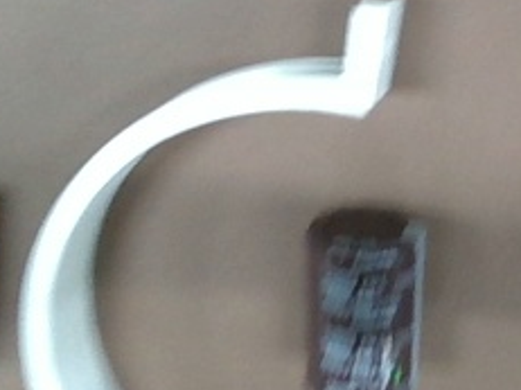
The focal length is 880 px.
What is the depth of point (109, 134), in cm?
24.3
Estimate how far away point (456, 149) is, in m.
0.229
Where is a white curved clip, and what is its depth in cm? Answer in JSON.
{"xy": [66, 330], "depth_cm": 24.8}
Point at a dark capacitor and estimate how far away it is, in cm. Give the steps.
Position in the image: (368, 312)
Opposite edges: (311, 313), (423, 315)
Size in the image = √((423 - 311)² + (315 - 313)²) = 112 px
Real size ≈ 3.1 cm
Distance from the camera = focal length × real size / size in the image = 880 × 3.1 / 112 = 24.4 cm
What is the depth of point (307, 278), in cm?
23.6
